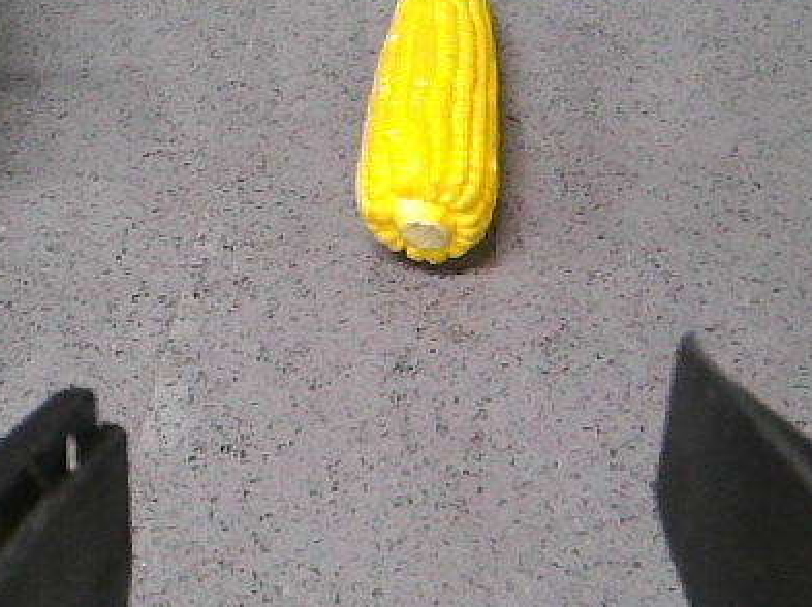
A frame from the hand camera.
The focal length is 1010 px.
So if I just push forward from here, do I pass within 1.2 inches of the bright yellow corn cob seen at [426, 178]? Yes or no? No.
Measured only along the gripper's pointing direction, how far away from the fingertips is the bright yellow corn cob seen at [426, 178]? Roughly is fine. 9 inches ahead.
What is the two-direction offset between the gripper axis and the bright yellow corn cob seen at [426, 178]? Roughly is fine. Move 1 inch to the right and 2 inches down.
